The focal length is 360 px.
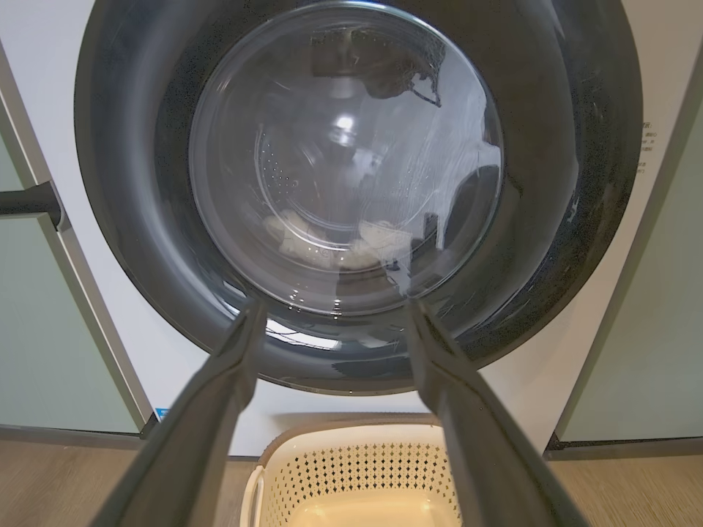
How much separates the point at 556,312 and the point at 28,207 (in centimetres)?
57.1

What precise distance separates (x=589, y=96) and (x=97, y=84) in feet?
1.27

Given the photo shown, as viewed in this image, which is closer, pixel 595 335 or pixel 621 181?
pixel 621 181

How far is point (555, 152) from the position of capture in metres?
0.29

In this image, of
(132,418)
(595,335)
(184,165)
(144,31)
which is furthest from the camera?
(132,418)

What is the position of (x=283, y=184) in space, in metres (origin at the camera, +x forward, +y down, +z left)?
(0.366, -0.082, 0.072)

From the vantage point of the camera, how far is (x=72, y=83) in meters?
0.30

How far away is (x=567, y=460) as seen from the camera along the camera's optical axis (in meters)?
0.60

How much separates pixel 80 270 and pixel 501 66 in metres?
0.49

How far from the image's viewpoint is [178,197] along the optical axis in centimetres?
34.8

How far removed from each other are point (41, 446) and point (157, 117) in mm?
756

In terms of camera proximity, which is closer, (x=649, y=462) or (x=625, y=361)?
(x=625, y=361)

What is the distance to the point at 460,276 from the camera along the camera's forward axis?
37.9cm

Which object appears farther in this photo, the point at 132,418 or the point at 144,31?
the point at 132,418

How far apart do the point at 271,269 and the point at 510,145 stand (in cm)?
27.5

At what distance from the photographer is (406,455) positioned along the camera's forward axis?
52.4cm

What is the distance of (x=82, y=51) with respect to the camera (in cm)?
26.0

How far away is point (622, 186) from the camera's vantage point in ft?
0.96

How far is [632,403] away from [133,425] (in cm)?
74.2

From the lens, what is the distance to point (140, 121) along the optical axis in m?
0.30

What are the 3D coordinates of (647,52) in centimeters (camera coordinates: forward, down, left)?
(27.4, -16.5, -23.1)

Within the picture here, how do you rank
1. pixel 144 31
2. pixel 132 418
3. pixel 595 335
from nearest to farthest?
1. pixel 144 31
2. pixel 595 335
3. pixel 132 418

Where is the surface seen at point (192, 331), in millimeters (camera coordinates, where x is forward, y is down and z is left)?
(404, 79, 183)
